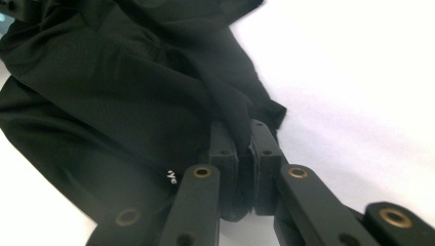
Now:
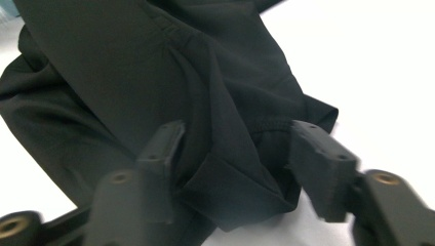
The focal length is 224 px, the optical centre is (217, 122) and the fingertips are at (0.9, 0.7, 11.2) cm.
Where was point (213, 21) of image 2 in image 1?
[185, 33]
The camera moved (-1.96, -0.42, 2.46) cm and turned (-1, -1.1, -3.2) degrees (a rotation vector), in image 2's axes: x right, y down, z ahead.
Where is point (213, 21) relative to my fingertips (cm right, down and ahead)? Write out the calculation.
Match in image 1: (185, 33)
Lens distortion: small
Corrected for the turn = (185, 33) rotated by (1, 1.1, 3.2) degrees = (194, 27)
Parallax in x = 194 - 213 = -19 px
Pixels from centre = 194 - 217 = -23 px
Depth = (focal length * move right - pixels from centre * move ahead) / parallax = (224 * (-1.96) - (-23) * 2.46) / (-19) = (-439.04 - (-56.58)) / (-19) = -382.46 / (-19) = 20.1 cm
Right of the camera = (x - centre x) * depth / focal length = (213 - 217) * 20.1 / 224 = -0.4 cm
Down from the camera = (y - centre y) * depth / focal length = (21 - 122) * 20.1 / 224 = -9.1 cm
From the fingertips = (right, down, depth) - fingertips = (-0.4, -9.1, 20.1) - (0.9, 0.7, 11.2) = (-1.3, -9.8, 8.9) cm
Would the fingertips close on that exact spot? no
